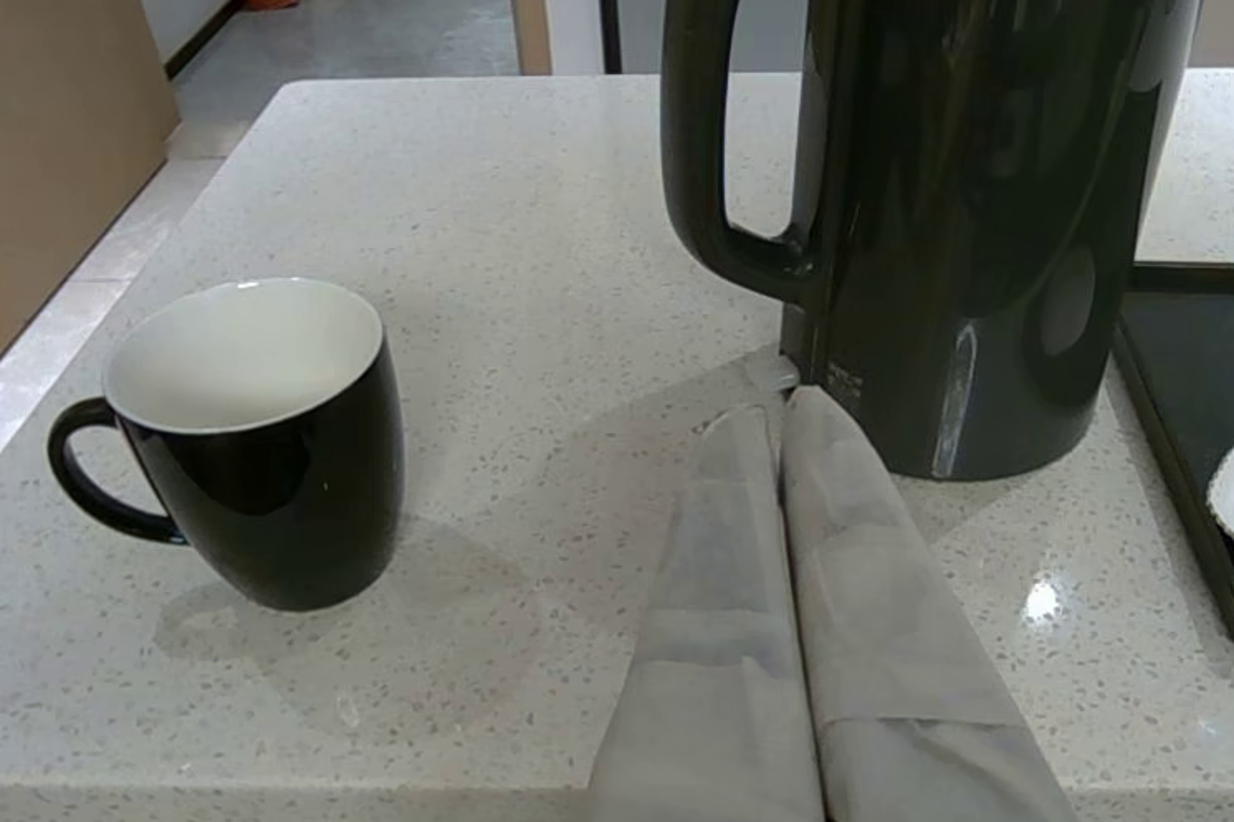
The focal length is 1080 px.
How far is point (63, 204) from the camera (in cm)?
211.1
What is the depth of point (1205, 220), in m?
0.597
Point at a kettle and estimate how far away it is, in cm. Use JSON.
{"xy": [1001, 0], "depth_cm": 31.7}
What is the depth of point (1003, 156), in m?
0.347
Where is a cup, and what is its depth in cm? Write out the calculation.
Position in the image: (303, 467)
Endpoints: (117, 350), (400, 497)
Size in the image = sqrt((400 - 117)^2 + (497 - 350)^2) = 319 px
Real size ≈ 9.8 cm
Depth = focal length * real size / size in the image = 1080 * 9.8 / 319 = 33.2 cm
